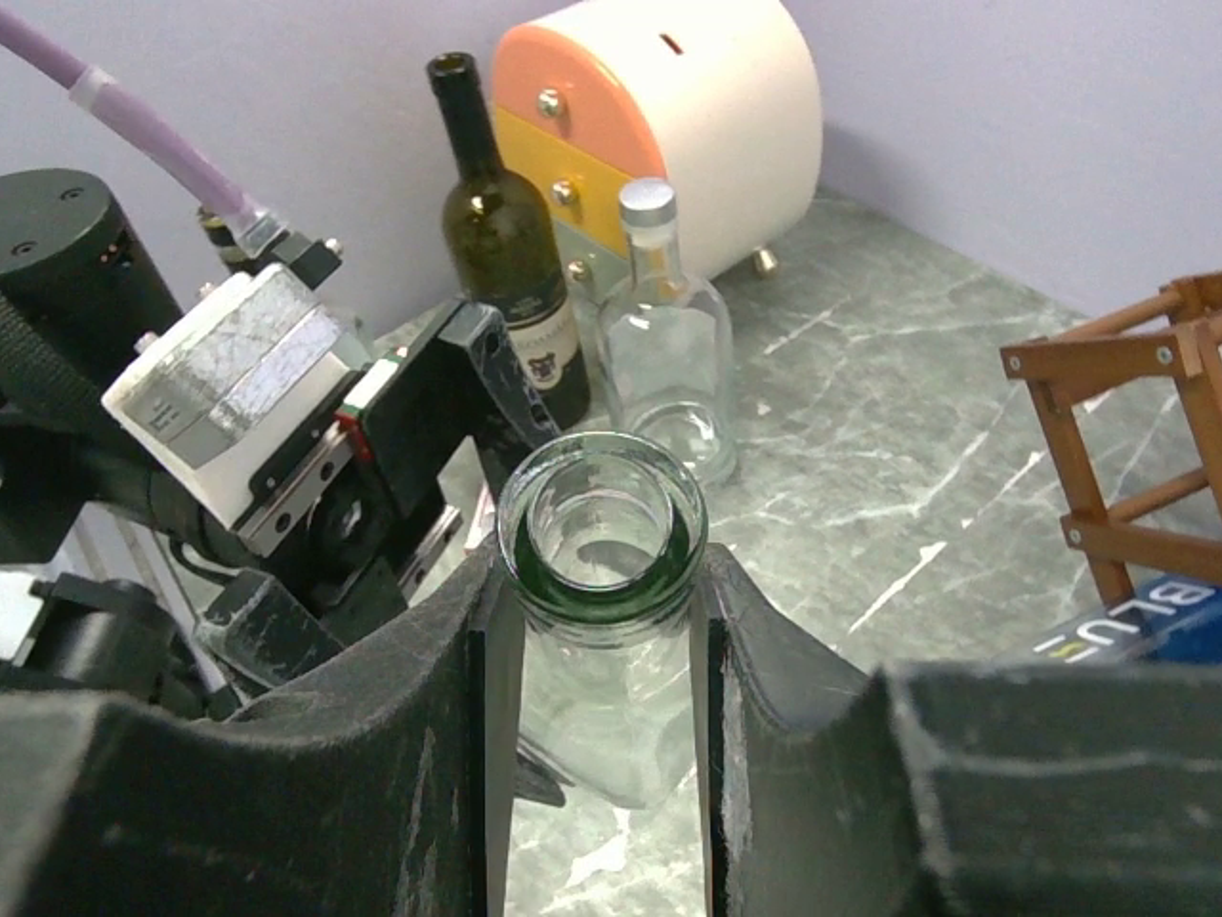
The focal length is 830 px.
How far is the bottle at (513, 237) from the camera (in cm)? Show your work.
Real span ≈ 7.1 cm
Opposite edges: (452, 260), (551, 224)
Span in pixels = √((551 - 452)² + (260 - 224)²) = 105 px
Depth = focal length × real span / span in pixels = 830 × 7.1 / 105 = 56.1 cm
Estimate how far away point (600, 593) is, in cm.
12.5
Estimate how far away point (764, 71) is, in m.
0.610
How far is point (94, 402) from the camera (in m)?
0.247
